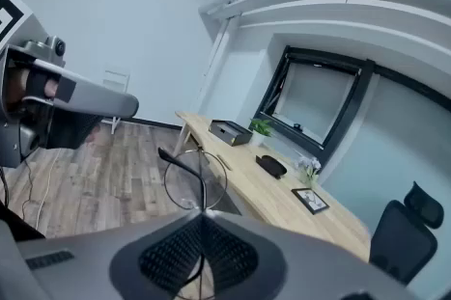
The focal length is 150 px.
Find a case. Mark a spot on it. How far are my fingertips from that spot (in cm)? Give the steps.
Where the fingertips would meet: at (199, 208), depth ≈ 10.7 cm
Case: at (271, 166), depth ≈ 72.4 cm
Forward = object depth - fingertip depth = 72.4 - 10.7 = 61.7 cm
Right of the fingertips ≈ 33.8 cm
Down from the fingertips ≈ 8.6 cm
Straight-line distance = sqrt(forward^2 + right^2 + down^2) = sqrt(61.7^2 + 33.8^2 + 8.6^2) = 70.9 cm
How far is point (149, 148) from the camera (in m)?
1.804
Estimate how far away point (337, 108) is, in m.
1.103
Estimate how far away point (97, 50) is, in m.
1.508
